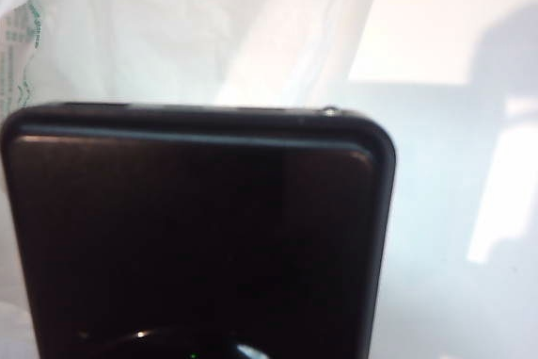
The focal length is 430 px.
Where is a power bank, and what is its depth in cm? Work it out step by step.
Position in the image: (195, 266)
Endpoints: (23, 268), (380, 268)
Apparent size = 380 - 23 = 357 px
Real size ≈ 6.7 cm
Distance = focal length * real size / apparent size = 430 * 6.7 / 357 = 8.1 cm
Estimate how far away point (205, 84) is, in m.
0.209
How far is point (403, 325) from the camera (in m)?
0.171
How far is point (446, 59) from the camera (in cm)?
15.4
